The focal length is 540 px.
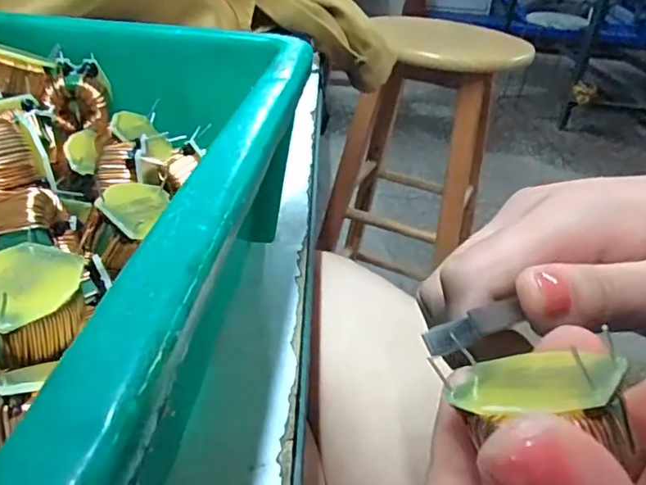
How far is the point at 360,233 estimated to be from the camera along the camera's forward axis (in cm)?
123.4

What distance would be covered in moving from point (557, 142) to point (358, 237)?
5.911 feet

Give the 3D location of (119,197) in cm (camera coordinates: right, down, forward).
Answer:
(-6.4, -1.4, 16.7)

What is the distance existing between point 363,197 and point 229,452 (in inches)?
37.40

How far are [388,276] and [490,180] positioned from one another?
1098mm

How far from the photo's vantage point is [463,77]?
80.3 cm

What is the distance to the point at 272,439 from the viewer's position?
0.155 metres

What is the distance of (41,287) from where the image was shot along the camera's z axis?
125 millimetres

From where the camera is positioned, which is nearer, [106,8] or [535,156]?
[106,8]

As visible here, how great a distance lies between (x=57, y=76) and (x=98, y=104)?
0.021 metres

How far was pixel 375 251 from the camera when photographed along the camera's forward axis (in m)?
1.263

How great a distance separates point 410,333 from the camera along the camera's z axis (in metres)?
0.375

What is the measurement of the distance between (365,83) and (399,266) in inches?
27.10

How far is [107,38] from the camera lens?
0.239 m

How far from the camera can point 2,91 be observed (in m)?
0.214

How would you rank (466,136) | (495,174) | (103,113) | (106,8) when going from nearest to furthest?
1. (103,113)
2. (106,8)
3. (466,136)
4. (495,174)

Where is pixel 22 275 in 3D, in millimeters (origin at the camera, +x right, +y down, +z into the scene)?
(-72, 8, 127)

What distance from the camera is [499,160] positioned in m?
2.332

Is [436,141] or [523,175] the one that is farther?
[436,141]

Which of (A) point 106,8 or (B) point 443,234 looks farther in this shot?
(B) point 443,234

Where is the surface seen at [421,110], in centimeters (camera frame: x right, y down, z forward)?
(47.7, -64.3, 268.1)

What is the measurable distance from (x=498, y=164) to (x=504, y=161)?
0.104 feet

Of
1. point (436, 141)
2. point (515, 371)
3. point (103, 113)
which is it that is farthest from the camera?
point (436, 141)
